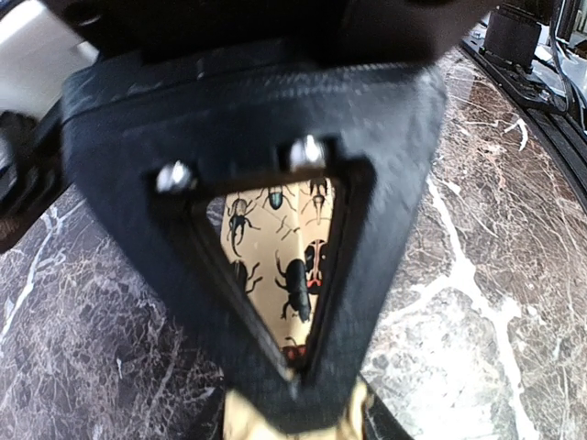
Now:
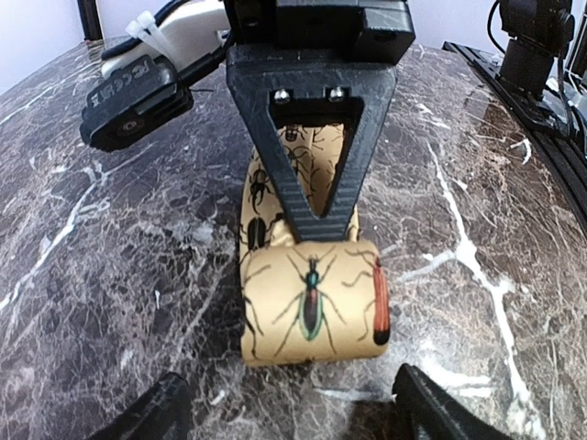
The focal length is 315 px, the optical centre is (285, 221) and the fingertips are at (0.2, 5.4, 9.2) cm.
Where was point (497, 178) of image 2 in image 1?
[493, 173]
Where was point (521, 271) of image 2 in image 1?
[527, 288]
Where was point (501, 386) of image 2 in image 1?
[505, 432]
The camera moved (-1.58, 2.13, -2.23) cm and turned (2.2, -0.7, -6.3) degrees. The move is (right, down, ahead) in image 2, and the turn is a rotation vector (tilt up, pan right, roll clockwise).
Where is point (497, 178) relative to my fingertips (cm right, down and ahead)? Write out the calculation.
In image 1: (493, 173)
Lens distortion: too large to triangulate
Estimated depth ≈ 18.6 cm
Right of the camera ≈ 14.9 cm
Down from the camera ≈ -3.0 cm
Offset = (right, down, depth) - fingertips = (14.9, -3.0, 18.6) - (0.2, 5.4, 9.2) = (14.7, -8.4, 9.4) cm
Between the fingers? no
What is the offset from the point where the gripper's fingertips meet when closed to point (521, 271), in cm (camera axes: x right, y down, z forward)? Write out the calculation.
In image 1: (527, 288)
Lens distortion: too large to triangulate
Estimated depth ≈ 13.3 cm
Right of the camera ≈ 12.5 cm
Down from the camera ≈ 2.7 cm
Offset = (right, down, depth) - fingertips = (12.5, 2.7, 13.3) - (0.2, 5.4, 9.2) = (12.3, -2.7, 4.1) cm
Between the fingers? no
